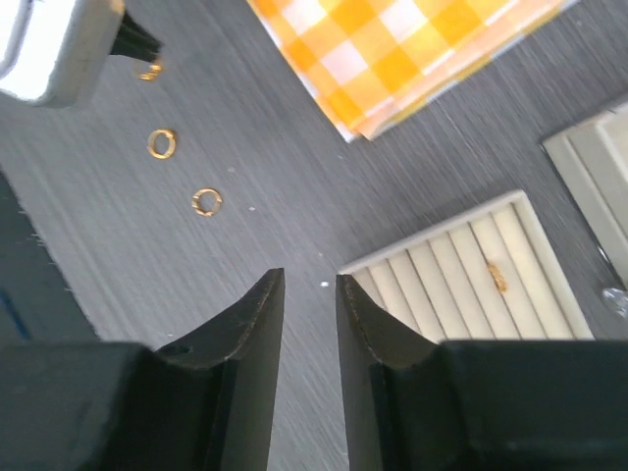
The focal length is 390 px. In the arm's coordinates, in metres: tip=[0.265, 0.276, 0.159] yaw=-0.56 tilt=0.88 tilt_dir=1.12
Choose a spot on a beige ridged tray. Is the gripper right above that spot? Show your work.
Beige ridged tray: at (433, 279)
Spot straight below the gripper: (337, 258)
Offset right in the image ≈ 0.068 m
Offset up in the image ≈ -0.012 m
Image right, in the arm's axes = (cos(yaw), sin(yaw)) = (cos(-0.56), sin(-0.56)) = (0.847, -0.531)
Image up, in the arm's axes = (-sin(yaw), cos(yaw)) = (0.531, 0.847)
Move = offset right · image right + offset up · image up = 0.068 · (0.847, -0.531) + (-0.012) · (0.531, 0.847) = (0.051, -0.046) m
Goal = tip + move = (0.265, 0.276) + (0.051, -0.046) = (0.316, 0.230) m
Length of the move = √(0.051² + (-0.046)²) = 0.069 m
Lined up (within 0.02 m)? 0.069 ≥ 0.02, so no
